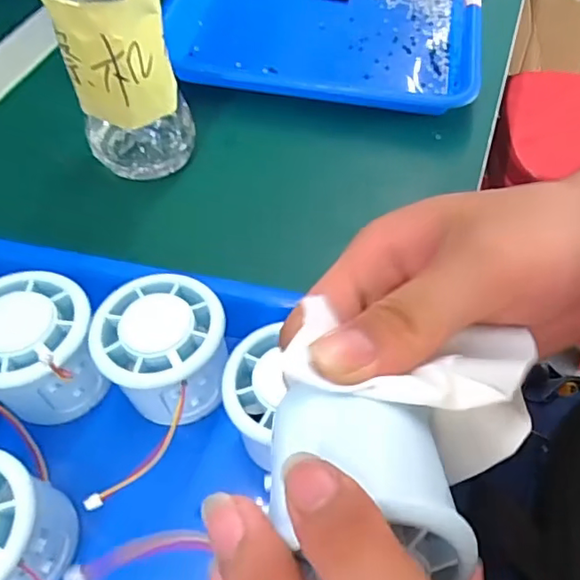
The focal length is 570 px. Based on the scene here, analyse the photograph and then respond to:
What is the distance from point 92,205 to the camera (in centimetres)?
39.8

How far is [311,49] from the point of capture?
464 mm

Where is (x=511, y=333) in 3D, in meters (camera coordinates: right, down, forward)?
(0.075, 0.014, 0.181)

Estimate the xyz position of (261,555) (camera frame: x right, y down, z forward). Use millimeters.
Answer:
(-5, 59, 132)

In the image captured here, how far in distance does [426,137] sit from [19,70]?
0.944 ft

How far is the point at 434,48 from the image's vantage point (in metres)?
0.461

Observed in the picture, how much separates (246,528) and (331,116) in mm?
349

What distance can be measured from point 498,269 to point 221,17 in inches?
15.91

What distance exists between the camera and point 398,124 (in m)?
0.419

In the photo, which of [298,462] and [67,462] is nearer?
[298,462]

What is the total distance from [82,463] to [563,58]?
46.53 inches

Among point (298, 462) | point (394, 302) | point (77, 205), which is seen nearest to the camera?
point (298, 462)

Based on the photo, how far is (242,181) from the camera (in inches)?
16.01

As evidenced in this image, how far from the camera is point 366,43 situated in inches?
18.31

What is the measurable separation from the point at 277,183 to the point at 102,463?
21.5 cm

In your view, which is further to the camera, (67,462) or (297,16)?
(297,16)

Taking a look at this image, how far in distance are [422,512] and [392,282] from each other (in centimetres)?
7.8

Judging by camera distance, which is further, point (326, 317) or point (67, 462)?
point (67, 462)

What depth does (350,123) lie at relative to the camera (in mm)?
423

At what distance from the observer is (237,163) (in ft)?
1.339

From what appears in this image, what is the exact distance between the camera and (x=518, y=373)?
0.168 meters

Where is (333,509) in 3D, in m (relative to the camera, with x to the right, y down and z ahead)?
(0.010, 0.046, 0.123)

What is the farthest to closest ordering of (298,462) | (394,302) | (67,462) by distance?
(67,462)
(394,302)
(298,462)
